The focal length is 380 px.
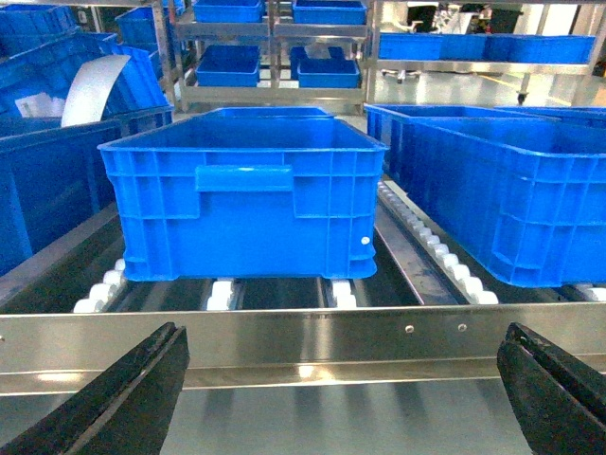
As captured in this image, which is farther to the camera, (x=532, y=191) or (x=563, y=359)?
(x=532, y=191)

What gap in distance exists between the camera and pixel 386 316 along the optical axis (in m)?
0.382

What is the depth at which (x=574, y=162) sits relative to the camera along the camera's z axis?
402mm

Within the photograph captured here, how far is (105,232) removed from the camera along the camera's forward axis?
606 millimetres

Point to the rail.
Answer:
(303, 336)

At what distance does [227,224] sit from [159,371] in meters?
0.354

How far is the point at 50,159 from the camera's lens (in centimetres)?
54.9

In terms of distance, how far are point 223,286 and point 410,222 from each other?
0.405 meters

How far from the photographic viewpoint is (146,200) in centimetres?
42.1

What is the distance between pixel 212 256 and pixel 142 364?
384 mm

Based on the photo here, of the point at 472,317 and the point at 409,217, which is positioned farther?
the point at 409,217

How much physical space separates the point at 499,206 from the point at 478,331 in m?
0.162

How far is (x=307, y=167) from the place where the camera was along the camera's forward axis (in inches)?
16.23

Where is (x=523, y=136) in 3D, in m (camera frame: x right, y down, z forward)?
(0.456, -0.218, 0.820)

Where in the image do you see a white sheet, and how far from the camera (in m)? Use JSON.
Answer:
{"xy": [96, 85], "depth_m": 0.716}

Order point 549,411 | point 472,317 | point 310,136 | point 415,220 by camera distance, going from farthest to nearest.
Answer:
1. point 310,136
2. point 415,220
3. point 472,317
4. point 549,411

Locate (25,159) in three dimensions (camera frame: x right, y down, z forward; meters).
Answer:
(-0.371, -0.100, 0.493)

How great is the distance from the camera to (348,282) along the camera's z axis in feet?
1.567

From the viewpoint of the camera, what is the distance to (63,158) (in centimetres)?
58.4
